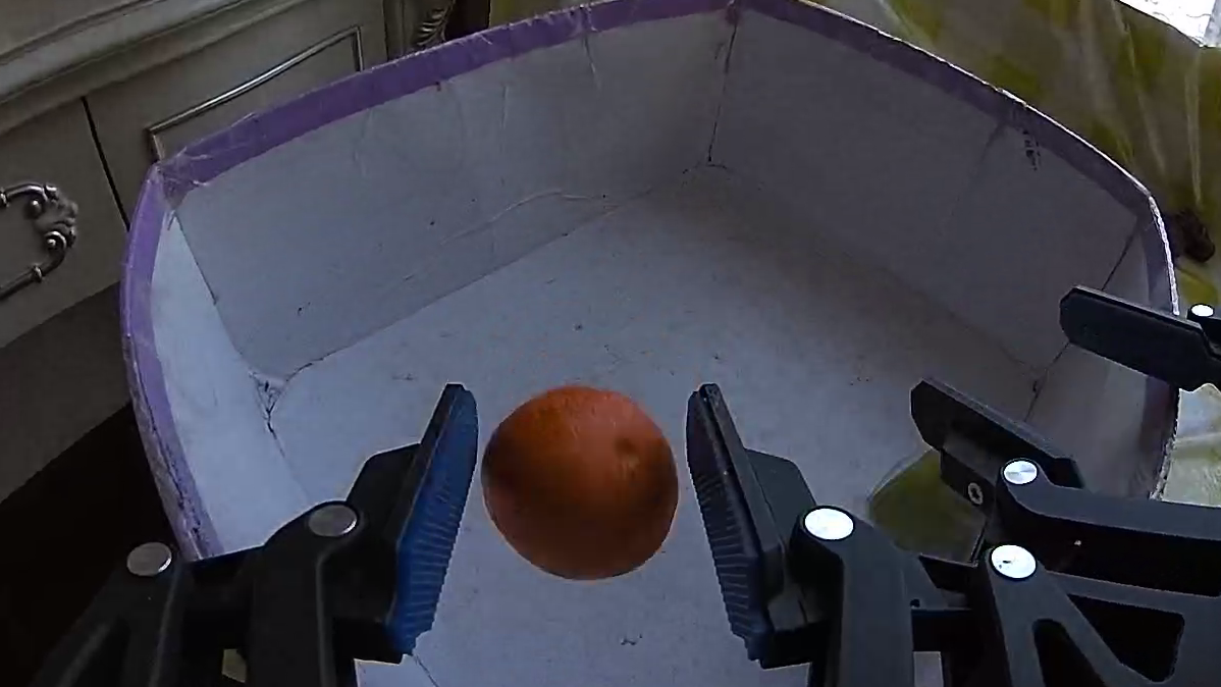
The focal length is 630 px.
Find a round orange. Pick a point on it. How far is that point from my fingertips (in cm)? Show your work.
Where the fingertips would meet: at (582, 414), depth: about 13.1 cm
Round orange: at (577, 468), depth: about 9.3 cm
Forward = object depth - fingertip depth = 9.3 - 13.1 = -3.8 cm
Right of the fingertips: about -0.1 cm
Down from the fingertips: about -0.1 cm
Distance = sqrt(forward^2 + right^2 + down^2) = sqrt((-3.8)^2 + (-0.1)^2 + (-0.1)^2) = 3.8 cm
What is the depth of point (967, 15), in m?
0.453
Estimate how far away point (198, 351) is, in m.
0.159
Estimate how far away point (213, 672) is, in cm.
5.9
